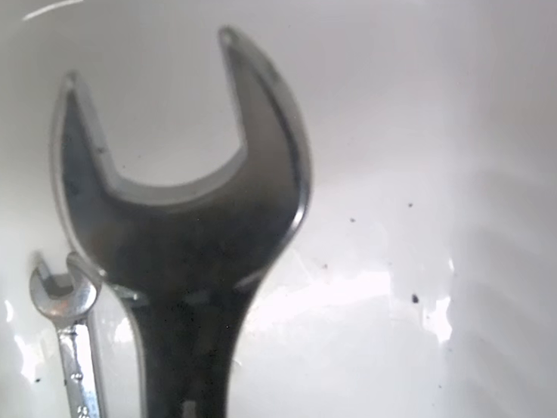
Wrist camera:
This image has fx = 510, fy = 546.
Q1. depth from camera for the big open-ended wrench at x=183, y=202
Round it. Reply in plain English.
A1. The camera is separated from the big open-ended wrench at x=183, y=202 by 8 cm.

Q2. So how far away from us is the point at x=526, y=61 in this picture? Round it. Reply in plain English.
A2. From the lens, the point at x=526, y=61 is about 14 cm away.

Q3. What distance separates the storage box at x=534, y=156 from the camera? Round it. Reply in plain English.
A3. The distance from the camera to the storage box at x=534, y=156 is 15 cm.

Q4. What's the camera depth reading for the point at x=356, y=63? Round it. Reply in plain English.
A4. From the lens, the point at x=356, y=63 is about 13 cm away.

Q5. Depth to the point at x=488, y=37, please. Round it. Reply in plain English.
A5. The distance between the camera and the point at x=488, y=37 comes out to 14 cm.

